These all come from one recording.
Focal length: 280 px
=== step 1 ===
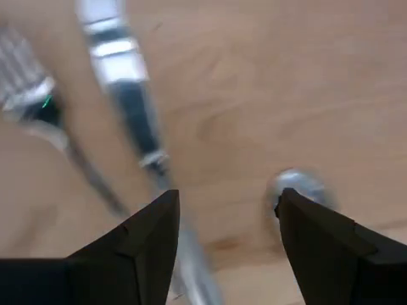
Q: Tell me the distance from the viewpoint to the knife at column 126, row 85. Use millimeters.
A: 136 millimeters from the camera.
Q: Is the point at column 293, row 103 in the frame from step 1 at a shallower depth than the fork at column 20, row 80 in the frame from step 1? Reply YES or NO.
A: NO
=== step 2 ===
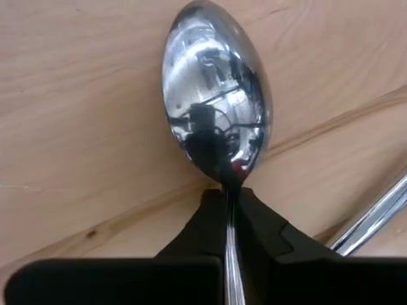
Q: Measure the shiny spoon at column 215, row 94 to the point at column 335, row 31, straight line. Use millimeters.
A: roughly 50 millimeters
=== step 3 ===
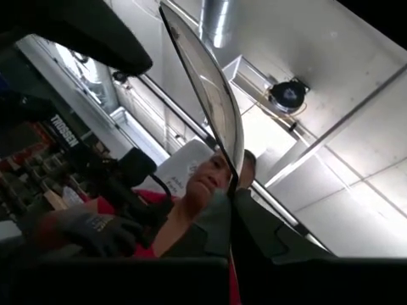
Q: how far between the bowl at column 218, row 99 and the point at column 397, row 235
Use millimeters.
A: Straight line: 3457 millimeters.
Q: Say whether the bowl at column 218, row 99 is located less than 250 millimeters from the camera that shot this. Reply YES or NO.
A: YES
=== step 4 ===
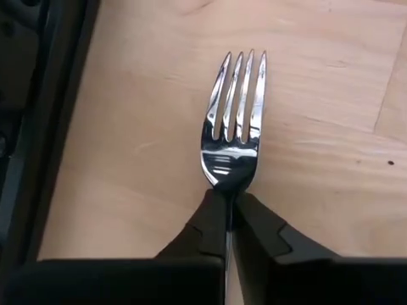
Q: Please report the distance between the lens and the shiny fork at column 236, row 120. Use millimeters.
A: About 97 millimeters.
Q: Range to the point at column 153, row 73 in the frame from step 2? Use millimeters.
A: 82 millimeters from the camera.
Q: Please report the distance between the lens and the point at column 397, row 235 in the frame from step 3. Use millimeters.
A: I'd estimate 2796 millimeters.
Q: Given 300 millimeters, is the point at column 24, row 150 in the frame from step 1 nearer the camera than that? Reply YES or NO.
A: YES
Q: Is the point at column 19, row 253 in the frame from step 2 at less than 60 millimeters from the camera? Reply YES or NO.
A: NO
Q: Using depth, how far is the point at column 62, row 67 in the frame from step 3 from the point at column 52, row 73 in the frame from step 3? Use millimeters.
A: Estimated: 220 millimeters.
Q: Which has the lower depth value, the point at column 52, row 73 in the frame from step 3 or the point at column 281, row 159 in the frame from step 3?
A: The point at column 281, row 159 in the frame from step 3 is closest.
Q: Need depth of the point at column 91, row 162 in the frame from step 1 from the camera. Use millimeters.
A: About 138 millimeters.
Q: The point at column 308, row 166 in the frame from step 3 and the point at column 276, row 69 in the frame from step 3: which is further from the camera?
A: The point at column 308, row 166 in the frame from step 3 is further away.
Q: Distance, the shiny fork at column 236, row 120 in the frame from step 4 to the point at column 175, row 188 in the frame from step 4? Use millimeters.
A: I get 34 millimeters.
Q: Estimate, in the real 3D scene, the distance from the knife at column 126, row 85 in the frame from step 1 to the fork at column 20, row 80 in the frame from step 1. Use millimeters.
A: That's roughly 47 millimeters.
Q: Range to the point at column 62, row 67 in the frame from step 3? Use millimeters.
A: Estimated at 5032 millimeters.
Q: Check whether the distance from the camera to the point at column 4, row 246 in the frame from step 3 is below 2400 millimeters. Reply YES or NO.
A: YES
